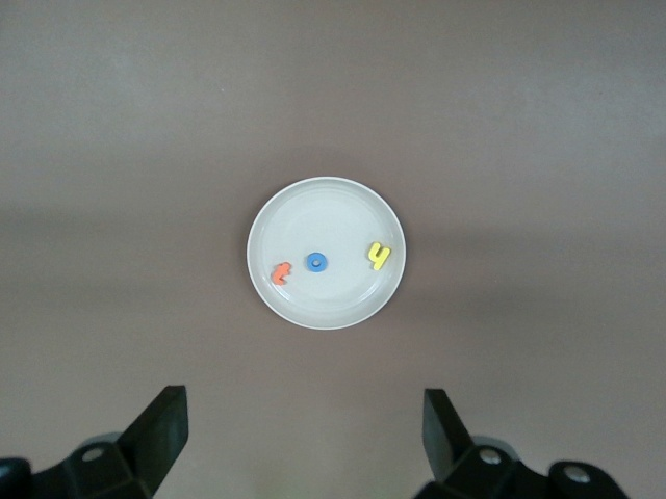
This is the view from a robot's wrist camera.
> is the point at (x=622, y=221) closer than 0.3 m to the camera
No
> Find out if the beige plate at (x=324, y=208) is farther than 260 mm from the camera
Yes
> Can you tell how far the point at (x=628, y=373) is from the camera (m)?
Looks like 0.589 m.
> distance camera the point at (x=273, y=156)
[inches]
Estimated at 19.5 in.
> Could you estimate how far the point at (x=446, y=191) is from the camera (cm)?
Around 51.3 cm.
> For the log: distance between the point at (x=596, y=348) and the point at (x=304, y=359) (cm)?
About 42.2 cm apart.
